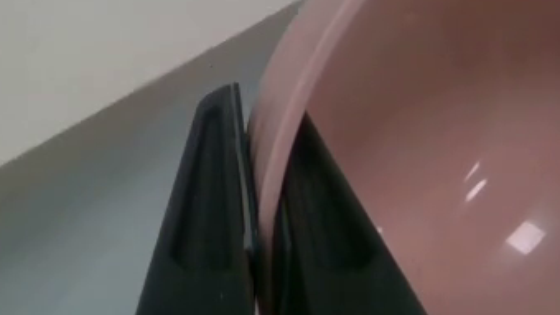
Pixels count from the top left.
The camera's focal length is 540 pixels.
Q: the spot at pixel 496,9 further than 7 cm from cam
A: Yes.
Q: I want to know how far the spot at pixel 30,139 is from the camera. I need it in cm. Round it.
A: About 20 cm.
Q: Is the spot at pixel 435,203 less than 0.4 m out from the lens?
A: Yes.
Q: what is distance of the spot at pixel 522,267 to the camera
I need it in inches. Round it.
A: Roughly 6 in.
